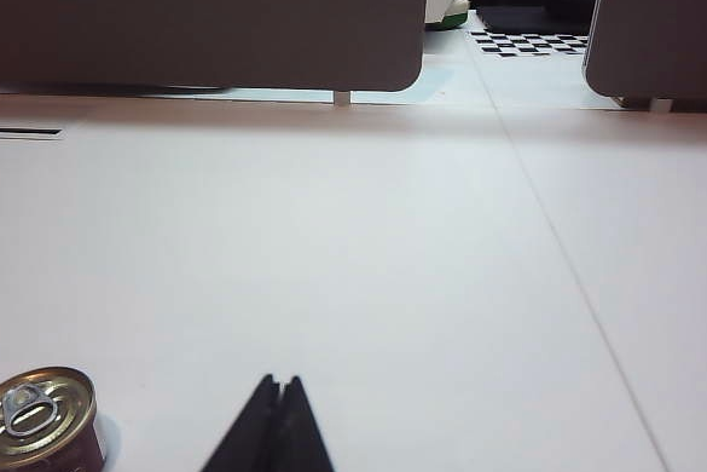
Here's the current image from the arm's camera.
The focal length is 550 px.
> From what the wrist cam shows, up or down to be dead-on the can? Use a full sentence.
Judging by the wrist camera, the tool tip reaches alignment with the can by moving down.
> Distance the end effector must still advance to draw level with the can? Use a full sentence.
Only counting the approach direction, the can is forward of the fingertip plane by 8.4 cm.
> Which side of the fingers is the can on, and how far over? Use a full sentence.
The lateral offset of the can from the gripper fingertips is 12.5 cm to the left.
